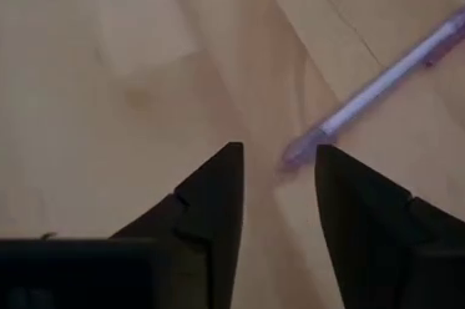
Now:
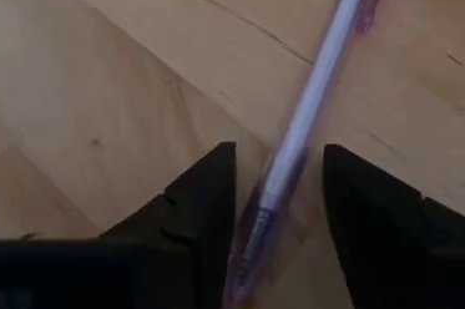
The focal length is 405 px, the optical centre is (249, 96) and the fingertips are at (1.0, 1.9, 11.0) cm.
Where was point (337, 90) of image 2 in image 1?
[396, 96]
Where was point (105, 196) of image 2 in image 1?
[249, 106]
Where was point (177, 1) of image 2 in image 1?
[322, 10]
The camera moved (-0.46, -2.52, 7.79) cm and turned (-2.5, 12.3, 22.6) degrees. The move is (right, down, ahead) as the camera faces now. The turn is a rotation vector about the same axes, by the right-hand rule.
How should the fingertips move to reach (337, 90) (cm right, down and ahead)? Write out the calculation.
Same point in image 1: (396, 96)
Lens distortion: small
Corrected for the turn = (396, 96) rotated by (2.5, -12.3, -22.6) degrees = (292, 42)
Parallax in y = 42 - 90 = -48 px
Pixels from centre = 42 - 96 = -54 px
Depth = (focal length * move down - pixels from centre * move ahead) / parallax = (405 * (-2.52) - (-54) * 7.79) / (-48) = (-1020.6 - (-420.66)) / (-48) = -599.94 / (-48) = 12.5 cm
Right of the camera = (x - centre x) * depth / focal length = (337 - 249) * 12.5 / 405 = 2.7 cm
Down from the camera = (y - centre y) * depth / focal length = (90 - 96) * 12.5 / 405 = -0.2 cm
Offset = (right, down, depth) - fingertips = (2.7, -0.2, 12.5) - (1.0, 1.9, 11.0) = (1.7, -2.1, 1.5) cm
If I closed now, would that point be between the fingertips? no
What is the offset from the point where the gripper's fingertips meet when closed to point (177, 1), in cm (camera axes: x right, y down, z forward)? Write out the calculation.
Same point in image 1: (322, 10)
Lens distortion: small
Corrected for the turn = (322, 10) rotated by (2.5, -12.3, -22.6) degrees = (195, -12)
Parallax in x = 195 - 177 = 18 px
Pixels from centre = 195 - 249 = -54 px
Depth = (focal length * move right - pixels from centre * move ahead) / parallax = (405 * (-0.46) - (-54) * 7.79) / 18 = (-186.3 - (-420.66)) / 18 = 234.36 / 18 = 13.0 cm
Right of the camera = (x - centre x) * depth / focal length = (177 - 249) * 13.0 / 405 = -2.3 cm
Down from the camera = (y - centre y) * depth / focal length = (1 - 96) * 13.0 / 405 = -3.0 cm
Offset = (right, down, depth) - fingertips = (-2.3, -3.0, 13.0) - (1.0, 1.9, 11.0) = (-3.3, -4.9, 2.0) cm
If I closed now, would that point be between the fingertips? no
